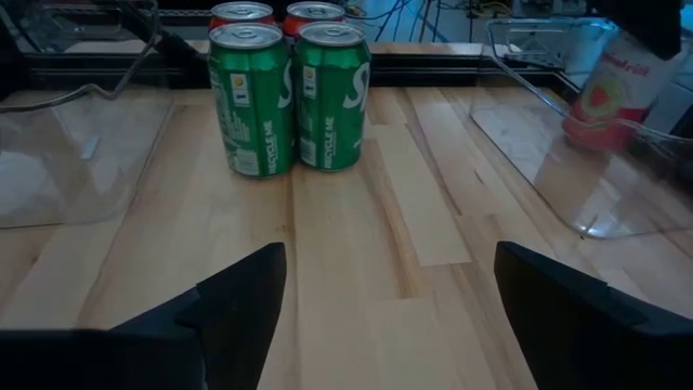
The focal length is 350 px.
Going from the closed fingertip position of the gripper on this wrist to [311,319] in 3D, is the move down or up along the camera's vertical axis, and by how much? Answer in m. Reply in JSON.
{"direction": "down", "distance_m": 0.061}

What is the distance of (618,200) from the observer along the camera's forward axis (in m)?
0.337

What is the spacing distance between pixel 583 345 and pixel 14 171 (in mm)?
436

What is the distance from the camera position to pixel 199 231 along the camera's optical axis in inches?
10.99

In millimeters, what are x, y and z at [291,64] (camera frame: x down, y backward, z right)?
(-106, -281, -46)

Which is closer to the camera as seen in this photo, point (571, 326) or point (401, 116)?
point (571, 326)

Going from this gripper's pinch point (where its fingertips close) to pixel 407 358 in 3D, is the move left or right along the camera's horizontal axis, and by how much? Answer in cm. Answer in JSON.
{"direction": "right", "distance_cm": 2.5}

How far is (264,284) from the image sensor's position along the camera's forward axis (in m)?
0.087

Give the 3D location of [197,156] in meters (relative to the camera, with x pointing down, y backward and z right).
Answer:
(-0.040, -0.352, -0.152)

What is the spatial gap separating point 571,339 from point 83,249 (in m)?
0.307

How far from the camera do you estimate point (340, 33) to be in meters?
0.276

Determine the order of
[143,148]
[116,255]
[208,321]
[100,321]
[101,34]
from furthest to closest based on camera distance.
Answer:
[101,34] → [143,148] → [116,255] → [100,321] → [208,321]

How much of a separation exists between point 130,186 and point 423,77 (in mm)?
391

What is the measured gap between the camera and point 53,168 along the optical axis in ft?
1.067

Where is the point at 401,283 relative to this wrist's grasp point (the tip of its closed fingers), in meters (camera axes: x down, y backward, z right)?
(0.044, -0.144, 0.027)

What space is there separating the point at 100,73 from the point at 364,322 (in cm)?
46.2

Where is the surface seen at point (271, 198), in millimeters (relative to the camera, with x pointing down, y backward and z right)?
(2, -312, -69)

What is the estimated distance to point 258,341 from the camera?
0.276 ft

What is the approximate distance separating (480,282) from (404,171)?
0.442ft

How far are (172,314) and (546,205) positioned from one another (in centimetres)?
34.1

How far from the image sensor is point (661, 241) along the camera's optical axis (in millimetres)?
300

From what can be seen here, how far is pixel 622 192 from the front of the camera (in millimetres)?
347

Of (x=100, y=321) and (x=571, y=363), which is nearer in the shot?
(x=571, y=363)

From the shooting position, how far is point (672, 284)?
0.874 feet

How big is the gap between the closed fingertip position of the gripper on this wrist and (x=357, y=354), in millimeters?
130

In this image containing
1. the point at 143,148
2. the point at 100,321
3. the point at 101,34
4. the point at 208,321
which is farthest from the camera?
the point at 101,34

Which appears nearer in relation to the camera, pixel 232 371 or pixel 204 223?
pixel 232 371
